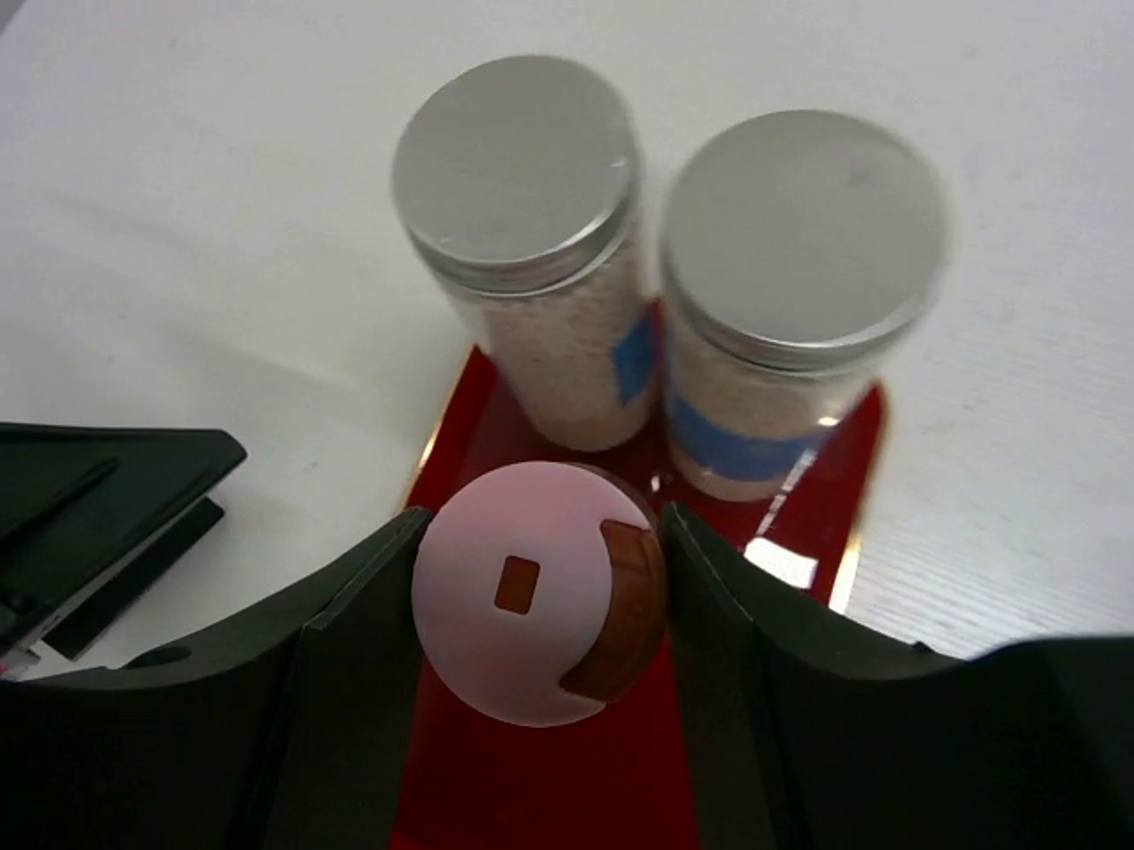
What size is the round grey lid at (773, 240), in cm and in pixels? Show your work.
Actual size ≈ 5.5 cm
Edge pixels: (665, 240), (945, 240)
Size in pixels = 945 − 665 = 280 px
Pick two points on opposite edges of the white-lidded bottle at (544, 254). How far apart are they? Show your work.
Actual size ≈ 4.9 cm
Edge pixels: (428, 264), (634, 247)
Size in pixels = √((634 − 428)² + (264 − 247)²) = 207 px
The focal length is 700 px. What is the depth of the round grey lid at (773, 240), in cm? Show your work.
Distance = focal length × actual size ÷ size in pixels = 700 × 5.5 ÷ 280 = 13.8 cm
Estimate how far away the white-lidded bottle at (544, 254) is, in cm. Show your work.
Distance = focal length × actual size ÷ size in pixels = 700 × 4.9 ÷ 207 = 16.6 cm
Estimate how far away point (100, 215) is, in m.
0.38
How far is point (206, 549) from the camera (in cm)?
30.5
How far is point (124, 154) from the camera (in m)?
0.39
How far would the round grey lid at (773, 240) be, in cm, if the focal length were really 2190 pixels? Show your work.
Distance = focal length × actual size ÷ size in pixels = 2190 × 5.5 ÷ 280 = 43.0 cm
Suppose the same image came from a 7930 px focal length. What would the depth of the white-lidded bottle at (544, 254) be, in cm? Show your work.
Distance = focal length × actual size ÷ size in pixels = 7930 × 4.9 ÷ 207 = 187.7 cm
